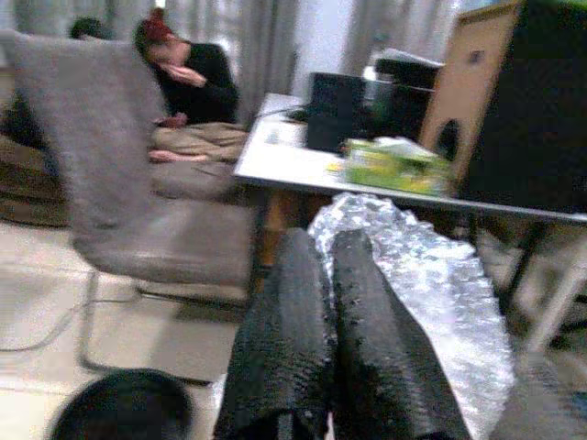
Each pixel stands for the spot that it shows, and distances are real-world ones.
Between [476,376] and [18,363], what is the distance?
4.211 feet

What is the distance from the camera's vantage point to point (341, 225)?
0.101 meters

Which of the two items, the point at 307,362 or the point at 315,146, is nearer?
the point at 307,362

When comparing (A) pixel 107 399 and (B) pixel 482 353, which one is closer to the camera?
(B) pixel 482 353

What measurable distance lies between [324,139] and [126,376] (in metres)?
0.700

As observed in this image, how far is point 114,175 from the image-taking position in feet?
3.197

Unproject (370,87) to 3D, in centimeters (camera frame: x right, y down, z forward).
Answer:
(18.4, -30.0, 89.4)

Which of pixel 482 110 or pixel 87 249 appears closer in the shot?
pixel 482 110

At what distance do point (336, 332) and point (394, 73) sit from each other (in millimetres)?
1029

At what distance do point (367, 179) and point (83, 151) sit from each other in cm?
65.6

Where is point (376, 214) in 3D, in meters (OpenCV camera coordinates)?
(0.024, 0.000, 0.107)

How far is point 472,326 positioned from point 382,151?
61.5 centimetres

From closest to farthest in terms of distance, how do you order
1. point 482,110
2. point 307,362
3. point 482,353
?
point 307,362 < point 482,353 < point 482,110

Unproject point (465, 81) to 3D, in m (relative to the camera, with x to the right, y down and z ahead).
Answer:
(0.335, -0.255, 0.723)

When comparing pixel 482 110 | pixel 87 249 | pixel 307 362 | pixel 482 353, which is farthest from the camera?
pixel 87 249

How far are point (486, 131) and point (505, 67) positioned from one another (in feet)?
0.348

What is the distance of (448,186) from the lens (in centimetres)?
71.9

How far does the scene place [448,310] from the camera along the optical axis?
0.111 m

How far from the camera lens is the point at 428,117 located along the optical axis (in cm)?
85.9

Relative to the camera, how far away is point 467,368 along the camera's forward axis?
105 millimetres

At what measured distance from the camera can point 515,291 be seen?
32.97 inches

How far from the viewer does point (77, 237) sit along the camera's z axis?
0.873 metres

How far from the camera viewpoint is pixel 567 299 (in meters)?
0.811
